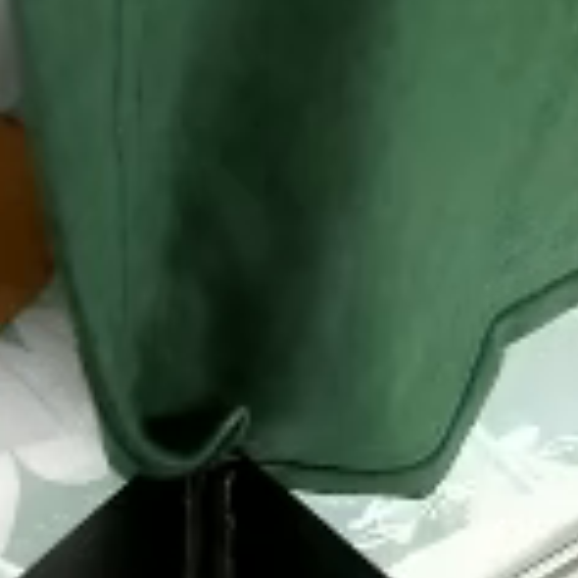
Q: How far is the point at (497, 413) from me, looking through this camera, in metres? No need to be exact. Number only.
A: 0.27
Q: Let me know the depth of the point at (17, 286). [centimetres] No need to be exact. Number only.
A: 13
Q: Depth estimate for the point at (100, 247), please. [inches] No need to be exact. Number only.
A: 5
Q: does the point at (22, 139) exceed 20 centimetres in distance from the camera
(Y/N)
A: N
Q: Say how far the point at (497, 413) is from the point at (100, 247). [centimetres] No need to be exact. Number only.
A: 15
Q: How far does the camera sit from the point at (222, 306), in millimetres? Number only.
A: 146
